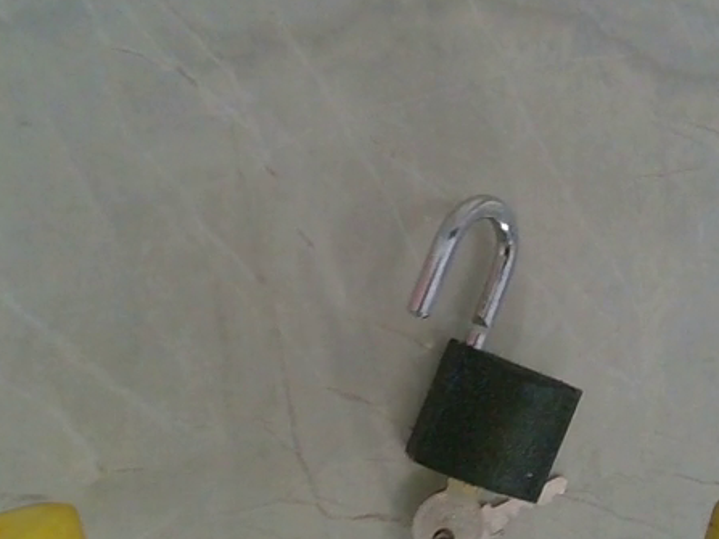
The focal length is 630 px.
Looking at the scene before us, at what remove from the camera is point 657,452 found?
0.521 feet

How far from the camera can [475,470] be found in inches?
5.26

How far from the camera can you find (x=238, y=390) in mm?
133

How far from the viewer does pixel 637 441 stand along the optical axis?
0.16 meters

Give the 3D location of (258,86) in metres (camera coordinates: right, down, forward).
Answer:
(-0.020, -0.037, 0.130)

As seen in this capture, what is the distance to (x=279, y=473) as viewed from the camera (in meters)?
0.14

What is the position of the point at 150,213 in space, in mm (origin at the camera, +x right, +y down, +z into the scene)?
(-41, -11, 126)

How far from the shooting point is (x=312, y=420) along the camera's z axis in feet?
0.45

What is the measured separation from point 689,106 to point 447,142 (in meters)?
0.07

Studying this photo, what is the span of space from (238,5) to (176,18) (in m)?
0.01

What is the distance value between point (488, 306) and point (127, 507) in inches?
3.48

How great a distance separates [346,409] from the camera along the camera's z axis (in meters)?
0.14

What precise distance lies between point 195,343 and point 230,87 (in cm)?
5.2

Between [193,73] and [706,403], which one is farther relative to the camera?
[706,403]

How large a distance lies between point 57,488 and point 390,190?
91 millimetres

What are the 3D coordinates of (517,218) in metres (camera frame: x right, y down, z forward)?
(0.036, -0.012, 0.145)

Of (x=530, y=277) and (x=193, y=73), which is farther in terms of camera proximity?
(x=530, y=277)

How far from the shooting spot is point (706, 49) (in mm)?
154

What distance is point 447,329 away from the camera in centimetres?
14.3

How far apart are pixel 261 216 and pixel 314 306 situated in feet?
0.07

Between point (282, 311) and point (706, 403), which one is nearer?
point (282, 311)
